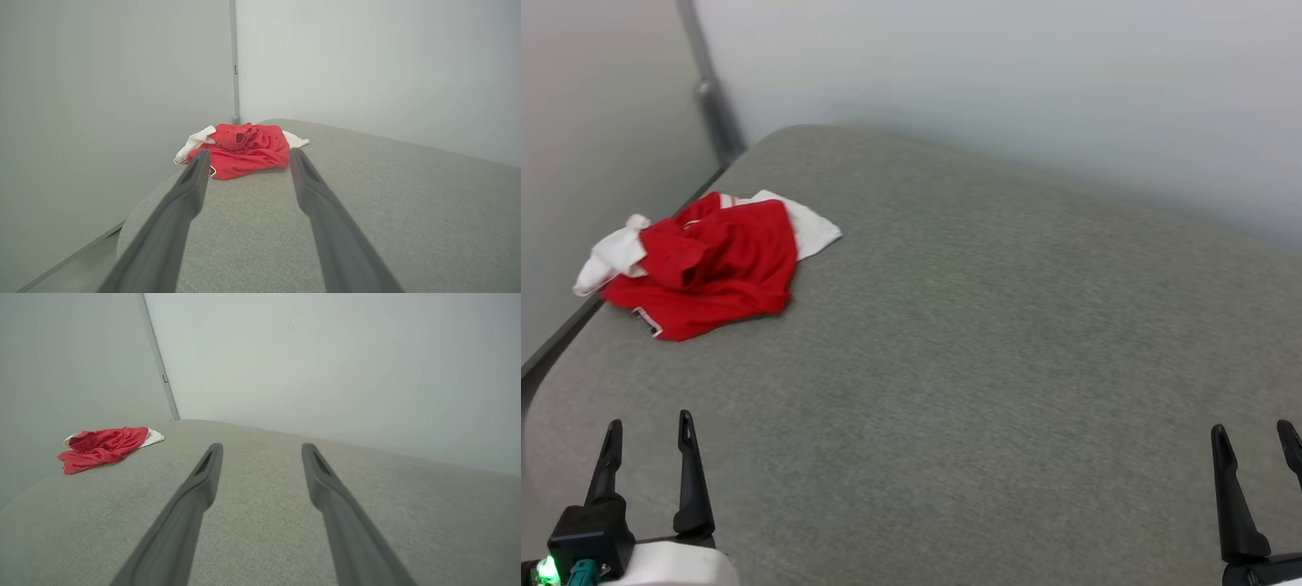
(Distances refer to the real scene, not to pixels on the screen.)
Operator: Any idea how far the spot at 242,199 is from the spot at 97,209?
Robot: 48.9 centimetres
Operator: Guess how far the spot at 264,22 is from the lens.
Robot: 73.2 centimetres
Operator: How far do you reckon the spot at 44,112 is from the garment at pixel 244,151?
Robot: 42.6 centimetres
